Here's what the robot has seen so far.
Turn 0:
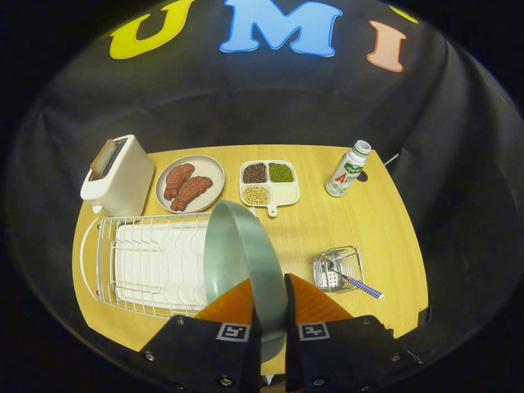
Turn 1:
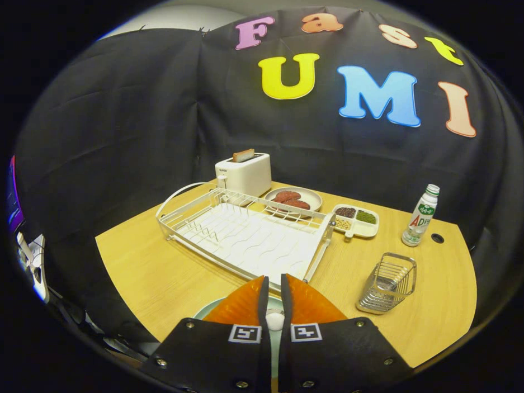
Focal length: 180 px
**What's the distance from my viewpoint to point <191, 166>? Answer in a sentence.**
From the look of it, point <191, 166> is 108.6 centimetres from the camera.

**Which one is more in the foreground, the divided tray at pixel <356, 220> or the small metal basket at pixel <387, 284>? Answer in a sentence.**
For the divided tray at pixel <356, 220> versus the small metal basket at pixel <387, 284>, closer to the camera is the small metal basket.

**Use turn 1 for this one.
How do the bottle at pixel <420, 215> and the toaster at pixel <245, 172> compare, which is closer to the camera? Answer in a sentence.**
Between the bottle at pixel <420, 215> and the toaster at pixel <245, 172>, the one that comes first in depth is the bottle.

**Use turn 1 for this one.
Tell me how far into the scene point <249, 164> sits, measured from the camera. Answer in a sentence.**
The distance between the camera and point <249, 164> comes out to 61.6 centimetres.

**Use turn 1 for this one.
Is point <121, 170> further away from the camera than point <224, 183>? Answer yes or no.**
Yes

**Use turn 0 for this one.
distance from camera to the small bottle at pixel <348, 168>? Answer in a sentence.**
From the lens, the small bottle at pixel <348, 168> is about 39.9 centimetres away.

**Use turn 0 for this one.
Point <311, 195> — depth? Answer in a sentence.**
The z-distance from the camera to point <311, 195> is 50.6 centimetres.

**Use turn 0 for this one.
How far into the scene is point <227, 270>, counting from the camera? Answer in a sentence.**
Relative to the camera, point <227, 270> sits at a depth of 22.7 centimetres.

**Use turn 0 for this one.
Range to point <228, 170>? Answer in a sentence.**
The image puts point <228, 170> at a depth of 54.2 centimetres.

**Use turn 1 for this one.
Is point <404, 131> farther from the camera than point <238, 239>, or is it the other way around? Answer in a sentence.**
Comparing how far point <404, 131> and point <238, 239> are from the camera, the farther is point <404, 131>.

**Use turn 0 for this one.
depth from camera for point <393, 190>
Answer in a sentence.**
Point <393, 190> has a depth from the camera of 53.7 centimetres.

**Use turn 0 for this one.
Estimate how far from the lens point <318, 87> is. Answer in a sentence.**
Relative to the camera, point <318, 87> sits at a depth of 50.7 centimetres.

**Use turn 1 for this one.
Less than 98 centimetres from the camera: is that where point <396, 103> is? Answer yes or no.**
Yes

